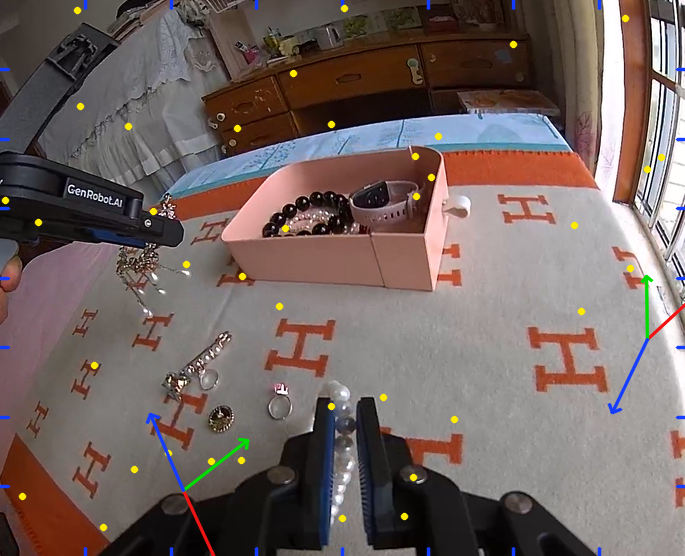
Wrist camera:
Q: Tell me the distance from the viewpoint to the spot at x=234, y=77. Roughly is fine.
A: 126cm
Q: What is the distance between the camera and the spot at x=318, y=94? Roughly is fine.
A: 107cm
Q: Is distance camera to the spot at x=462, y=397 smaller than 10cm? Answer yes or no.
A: No
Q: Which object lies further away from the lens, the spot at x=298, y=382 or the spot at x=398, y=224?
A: The spot at x=398, y=224
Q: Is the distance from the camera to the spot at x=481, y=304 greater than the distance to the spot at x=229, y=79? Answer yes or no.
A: No
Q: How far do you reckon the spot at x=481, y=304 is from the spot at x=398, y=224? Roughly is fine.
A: 10cm
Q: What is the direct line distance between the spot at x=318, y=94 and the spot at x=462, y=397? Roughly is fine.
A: 115cm
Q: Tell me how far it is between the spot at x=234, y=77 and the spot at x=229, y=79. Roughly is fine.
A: 11cm
